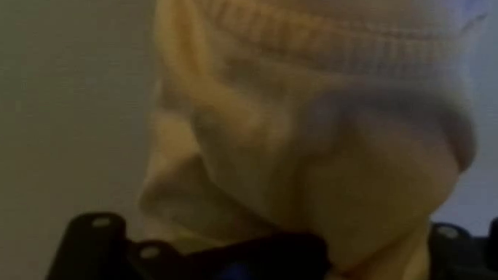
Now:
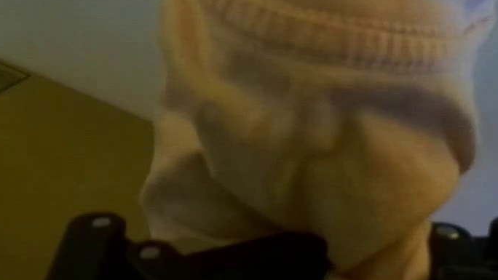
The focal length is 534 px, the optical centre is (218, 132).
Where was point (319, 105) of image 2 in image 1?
moved
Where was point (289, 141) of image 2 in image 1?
moved
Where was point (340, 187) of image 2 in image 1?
moved
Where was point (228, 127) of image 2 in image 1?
moved
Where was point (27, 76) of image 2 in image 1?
out of view
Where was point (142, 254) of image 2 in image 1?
on the gripper
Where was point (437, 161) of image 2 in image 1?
moved
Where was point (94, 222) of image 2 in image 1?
on the gripper
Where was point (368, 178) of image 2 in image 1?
moved
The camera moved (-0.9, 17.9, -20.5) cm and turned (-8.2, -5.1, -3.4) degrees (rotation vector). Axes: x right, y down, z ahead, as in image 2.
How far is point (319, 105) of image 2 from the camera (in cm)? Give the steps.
Match in image 1: it moved, so can't triangulate
Estimated depth ≈ 11.7 cm
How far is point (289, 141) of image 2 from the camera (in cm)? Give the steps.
Match in image 1: it moved, so can't triangulate
Estimated depth ≈ 12.0 cm
